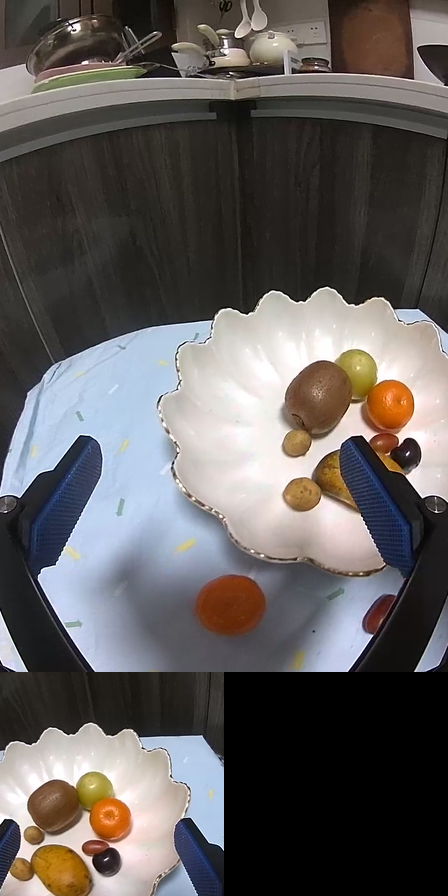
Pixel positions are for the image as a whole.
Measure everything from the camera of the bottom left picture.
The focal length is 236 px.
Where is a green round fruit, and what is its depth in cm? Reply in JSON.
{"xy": [94, 790], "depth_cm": 28.0}
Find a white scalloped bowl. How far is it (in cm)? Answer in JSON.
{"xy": [55, 754], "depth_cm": 35.2}
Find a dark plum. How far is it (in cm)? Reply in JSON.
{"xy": [107, 861], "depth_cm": 22.1}
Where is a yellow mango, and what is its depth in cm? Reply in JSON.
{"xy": [61, 872], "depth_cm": 20.4}
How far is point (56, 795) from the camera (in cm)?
26.3
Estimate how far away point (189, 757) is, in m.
0.36
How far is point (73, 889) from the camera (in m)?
0.20
